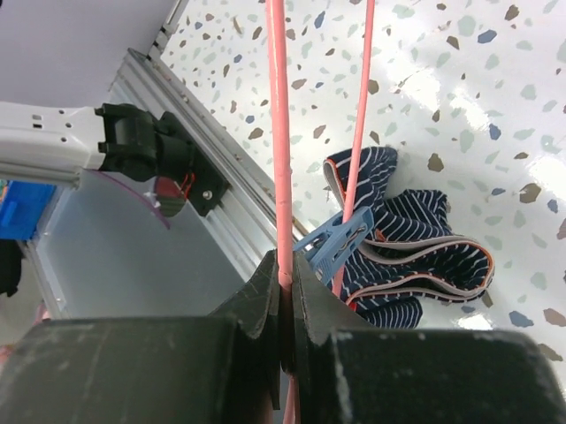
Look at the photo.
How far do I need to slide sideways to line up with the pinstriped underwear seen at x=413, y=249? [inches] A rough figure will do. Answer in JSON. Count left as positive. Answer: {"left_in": -4}
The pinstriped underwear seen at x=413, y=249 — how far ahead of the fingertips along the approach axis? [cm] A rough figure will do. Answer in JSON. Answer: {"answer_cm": 7}
